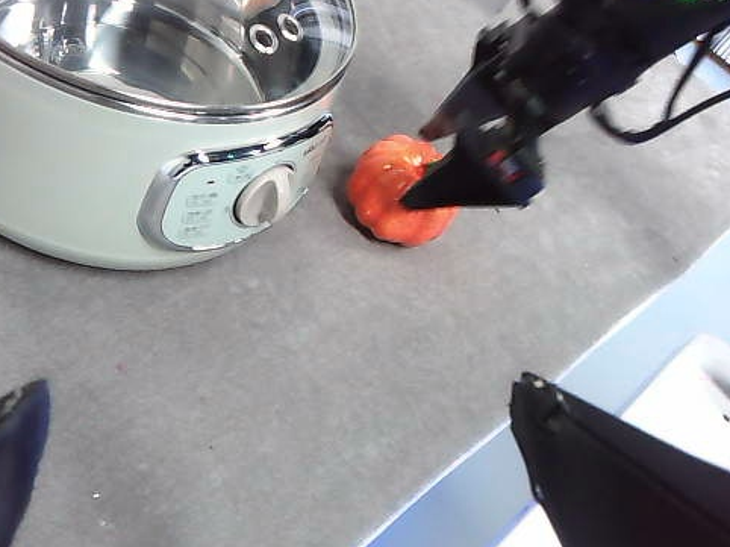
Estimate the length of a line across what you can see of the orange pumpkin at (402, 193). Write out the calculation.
Physical size: about 7.9 cm
Opposite edges: (380, 141), (423, 243)
Size in pixels = sqrt((423 - 380)^2 + (243 - 141)^2) = 111 px
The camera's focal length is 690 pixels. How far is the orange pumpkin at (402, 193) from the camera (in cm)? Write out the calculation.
Depth = focal length * physical size / size in pixels = 690 * 7.9 / 111 = 49.1 cm
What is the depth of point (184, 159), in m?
0.323
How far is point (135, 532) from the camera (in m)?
0.327
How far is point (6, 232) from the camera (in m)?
0.370
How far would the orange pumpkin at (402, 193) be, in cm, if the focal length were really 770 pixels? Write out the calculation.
Depth = focal length * physical size / size in pixels = 770 * 7.9 / 111 = 54.8 cm
